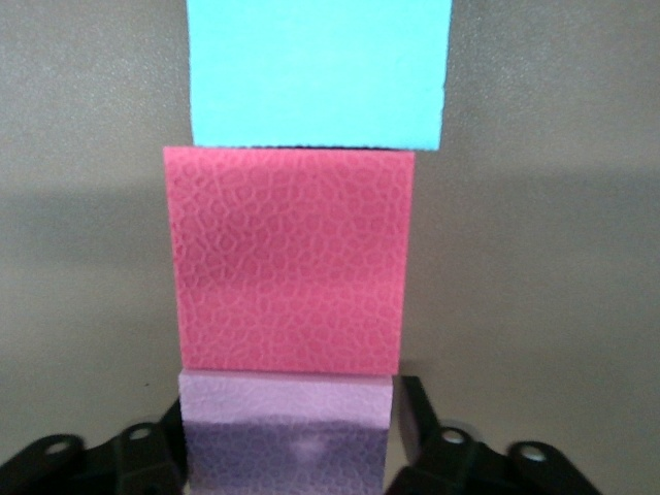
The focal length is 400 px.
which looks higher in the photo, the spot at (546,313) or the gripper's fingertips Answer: the spot at (546,313)
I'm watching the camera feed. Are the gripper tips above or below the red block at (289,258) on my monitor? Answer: below
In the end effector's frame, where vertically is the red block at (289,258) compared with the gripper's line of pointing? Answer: 6.6 cm up
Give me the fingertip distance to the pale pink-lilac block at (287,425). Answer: 5.7 cm
